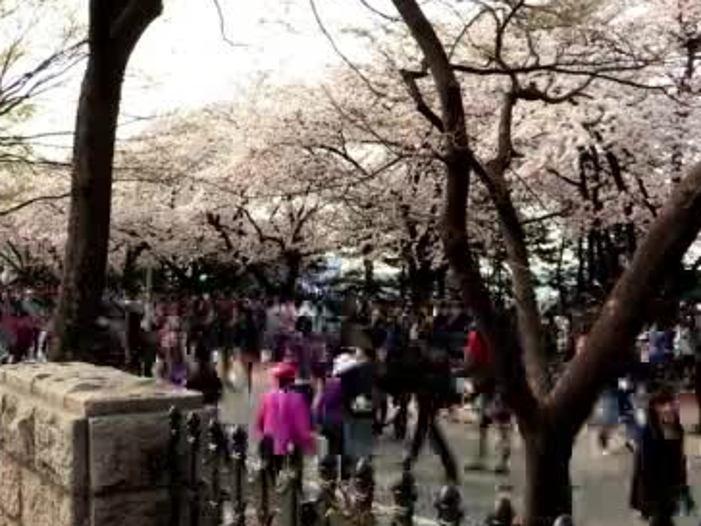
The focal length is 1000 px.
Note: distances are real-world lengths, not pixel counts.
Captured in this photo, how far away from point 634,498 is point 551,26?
145 inches

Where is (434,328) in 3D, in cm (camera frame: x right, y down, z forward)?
(156, 122, 1872)

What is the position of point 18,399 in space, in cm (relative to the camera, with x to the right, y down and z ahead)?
(-142, 59, 429)

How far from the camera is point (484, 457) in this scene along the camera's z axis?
12.4m

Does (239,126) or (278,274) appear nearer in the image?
(239,126)

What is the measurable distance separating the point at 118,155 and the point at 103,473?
18594 millimetres

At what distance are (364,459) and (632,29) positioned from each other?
2152 cm

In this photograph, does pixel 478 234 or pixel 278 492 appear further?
pixel 478 234

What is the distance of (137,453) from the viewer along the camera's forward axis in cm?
365

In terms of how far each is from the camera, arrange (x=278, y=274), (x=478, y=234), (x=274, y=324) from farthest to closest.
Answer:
(x=278, y=274) → (x=478, y=234) → (x=274, y=324)

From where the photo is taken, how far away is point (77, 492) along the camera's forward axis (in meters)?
3.61

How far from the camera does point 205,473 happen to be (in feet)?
12.3

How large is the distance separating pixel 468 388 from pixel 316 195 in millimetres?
18040

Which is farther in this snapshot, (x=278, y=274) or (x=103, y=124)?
(x=278, y=274)

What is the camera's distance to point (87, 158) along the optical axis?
7966 mm

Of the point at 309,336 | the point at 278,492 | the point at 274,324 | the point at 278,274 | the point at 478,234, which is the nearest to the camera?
the point at 278,492

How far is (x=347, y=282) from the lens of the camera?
5250 centimetres

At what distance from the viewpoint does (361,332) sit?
42.5 feet

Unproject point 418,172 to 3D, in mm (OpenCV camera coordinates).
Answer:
(1936, -2566, 28466)

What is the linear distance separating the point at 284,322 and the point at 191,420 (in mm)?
19419

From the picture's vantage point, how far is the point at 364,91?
91.3 ft

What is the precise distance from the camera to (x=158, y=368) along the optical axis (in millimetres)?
19580

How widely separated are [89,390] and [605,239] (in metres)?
23.8
